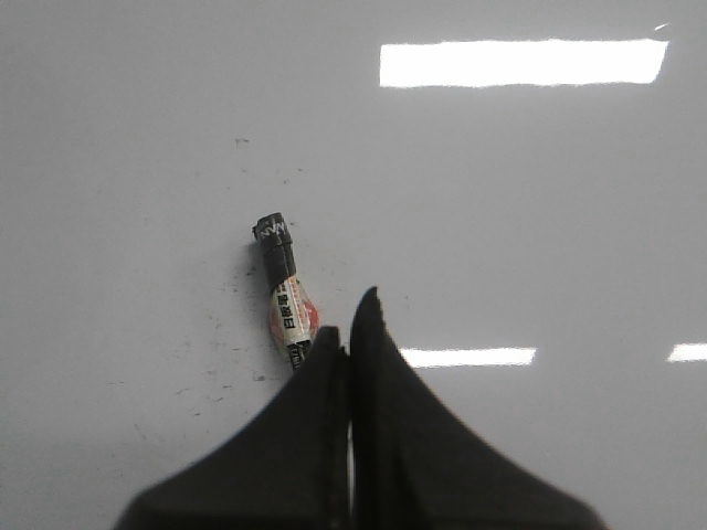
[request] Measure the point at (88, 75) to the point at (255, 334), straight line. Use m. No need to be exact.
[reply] about 0.21 m
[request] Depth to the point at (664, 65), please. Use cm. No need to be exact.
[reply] about 41 cm
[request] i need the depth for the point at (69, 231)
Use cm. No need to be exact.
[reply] about 35 cm
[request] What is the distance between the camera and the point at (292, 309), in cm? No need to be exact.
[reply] about 32 cm
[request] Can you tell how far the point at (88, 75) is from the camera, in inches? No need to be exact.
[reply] about 15 in
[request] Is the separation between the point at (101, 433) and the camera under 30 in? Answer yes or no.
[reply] yes
